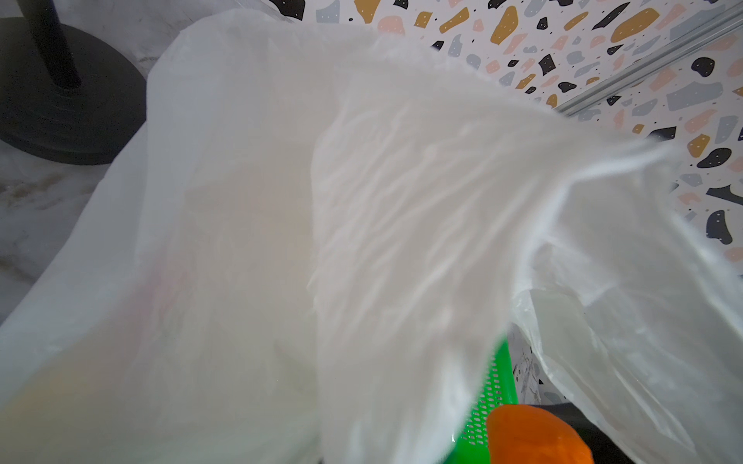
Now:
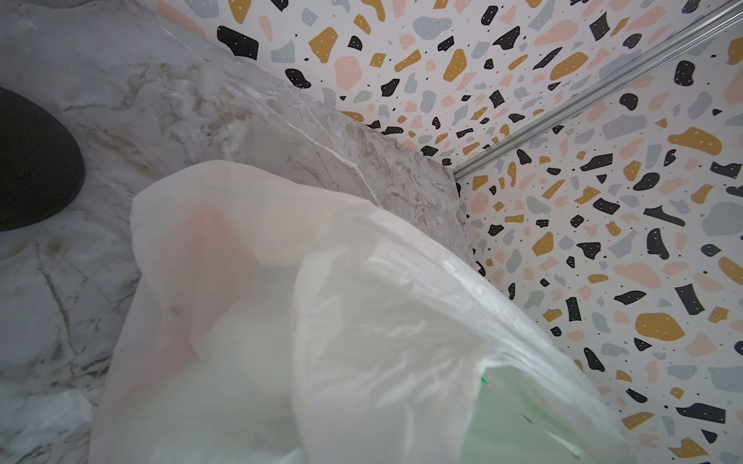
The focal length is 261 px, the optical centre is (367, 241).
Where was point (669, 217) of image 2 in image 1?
[737, 198]
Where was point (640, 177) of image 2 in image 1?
[707, 153]
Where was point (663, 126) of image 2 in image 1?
[741, 95]
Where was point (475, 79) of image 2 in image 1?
[524, 42]
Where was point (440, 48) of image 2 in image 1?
[490, 5]
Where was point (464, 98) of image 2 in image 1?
[511, 63]
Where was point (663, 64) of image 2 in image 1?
out of view
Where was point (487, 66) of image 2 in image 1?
[539, 26]
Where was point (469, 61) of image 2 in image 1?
[521, 21]
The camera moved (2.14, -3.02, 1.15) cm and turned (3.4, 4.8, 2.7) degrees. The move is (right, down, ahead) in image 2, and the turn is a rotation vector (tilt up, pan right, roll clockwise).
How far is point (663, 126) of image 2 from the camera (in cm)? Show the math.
Match in image 1: (741, 95)
Lens distortion: small, but non-square pixels can throw off triangulation
Estimated depth ≈ 54.1 cm
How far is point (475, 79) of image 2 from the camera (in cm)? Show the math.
Match in image 1: (524, 42)
Lens distortion: small, but non-square pixels can throw off triangulation
Estimated depth ≈ 53.3 cm
